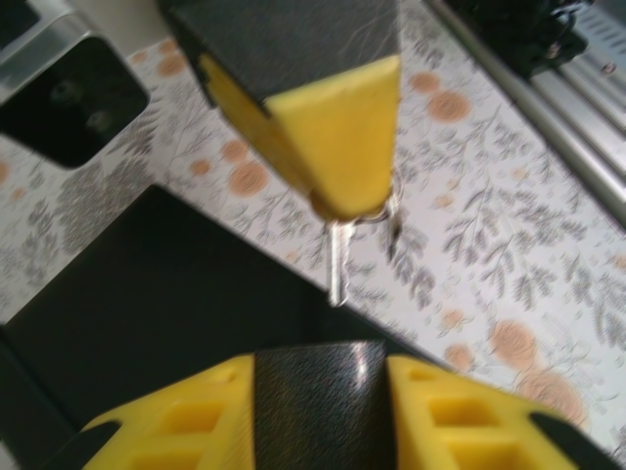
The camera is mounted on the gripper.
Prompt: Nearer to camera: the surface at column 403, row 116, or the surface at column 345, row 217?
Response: The surface at column 345, row 217.

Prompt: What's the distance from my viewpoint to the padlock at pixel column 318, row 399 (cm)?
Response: About 8.0 cm.

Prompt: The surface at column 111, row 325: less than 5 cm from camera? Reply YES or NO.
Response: NO.

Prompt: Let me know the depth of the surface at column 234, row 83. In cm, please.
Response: About 9.4 cm.

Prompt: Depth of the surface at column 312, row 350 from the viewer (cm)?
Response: About 8.4 cm.

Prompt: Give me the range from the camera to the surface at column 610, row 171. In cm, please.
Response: About 30.5 cm.

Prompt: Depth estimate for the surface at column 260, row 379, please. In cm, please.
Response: About 8.4 cm.

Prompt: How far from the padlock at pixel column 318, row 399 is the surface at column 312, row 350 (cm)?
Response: About 1.0 cm.

